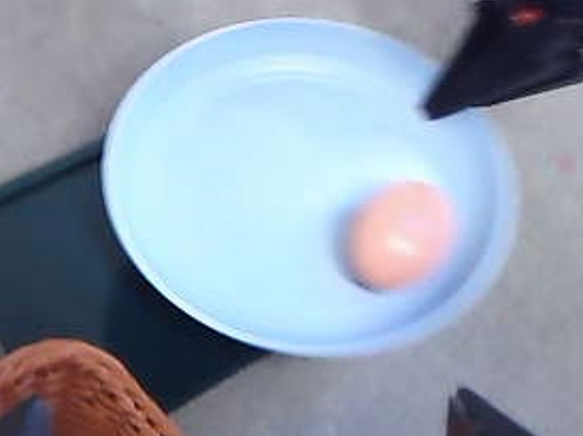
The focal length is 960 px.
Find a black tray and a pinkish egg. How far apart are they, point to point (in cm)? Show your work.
Black tray: at (30, 245), depth ~ 53.5 cm
Pinkish egg: at (403, 230), depth ~ 50.3 cm
Offset across the image ~ 20.2 cm
Depth offset = 53.5 - 50.3 = 3.2 cm
Distance = sqrt(offset across the image**2 + depth offset**2) = sqrt(20.2**2 + 3.2**2) = 20.5 cm
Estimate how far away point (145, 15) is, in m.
0.663
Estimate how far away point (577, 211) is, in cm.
59.6
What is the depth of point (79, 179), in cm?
56.5
